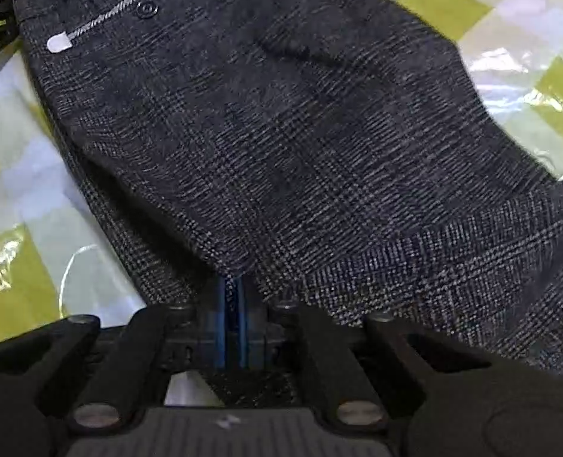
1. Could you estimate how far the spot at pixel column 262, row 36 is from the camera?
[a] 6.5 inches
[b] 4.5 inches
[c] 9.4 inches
[c]
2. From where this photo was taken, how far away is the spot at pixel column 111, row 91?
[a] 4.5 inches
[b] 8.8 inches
[b]
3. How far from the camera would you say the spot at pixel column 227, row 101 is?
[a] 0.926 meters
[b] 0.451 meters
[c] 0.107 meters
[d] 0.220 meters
[d]
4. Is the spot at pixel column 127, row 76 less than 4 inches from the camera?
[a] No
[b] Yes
[a]
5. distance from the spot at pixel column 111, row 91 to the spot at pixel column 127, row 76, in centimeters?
1.3 centimeters
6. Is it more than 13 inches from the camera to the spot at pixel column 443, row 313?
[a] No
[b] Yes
[a]
